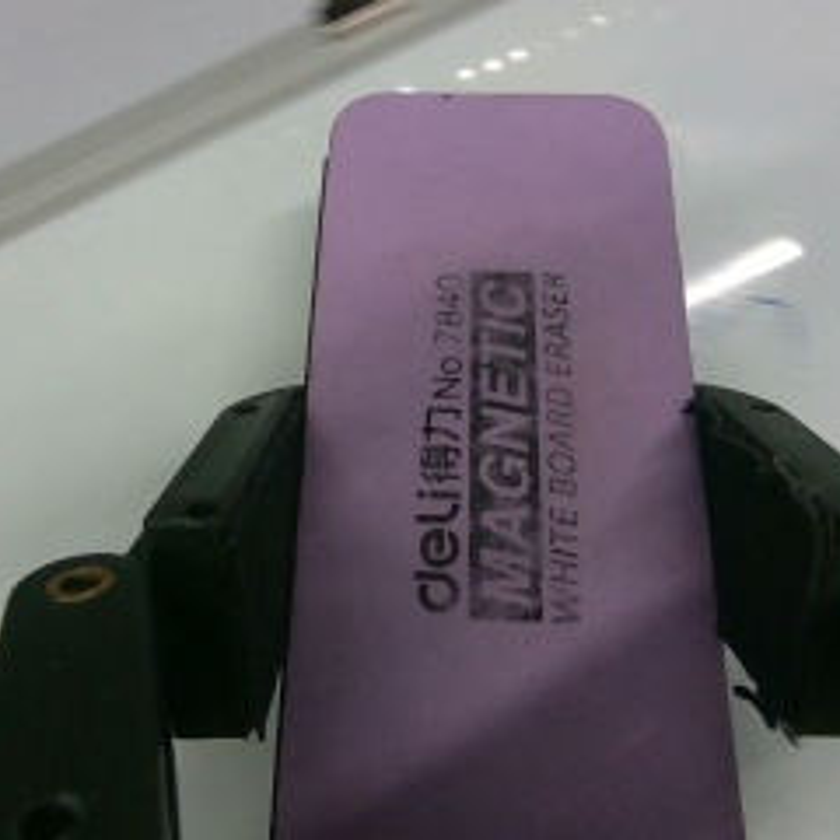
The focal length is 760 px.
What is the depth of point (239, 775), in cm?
11.0
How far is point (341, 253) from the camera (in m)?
0.097
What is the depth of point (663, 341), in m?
0.092
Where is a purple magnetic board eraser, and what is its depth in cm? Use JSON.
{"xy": [509, 684], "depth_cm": 7.9}
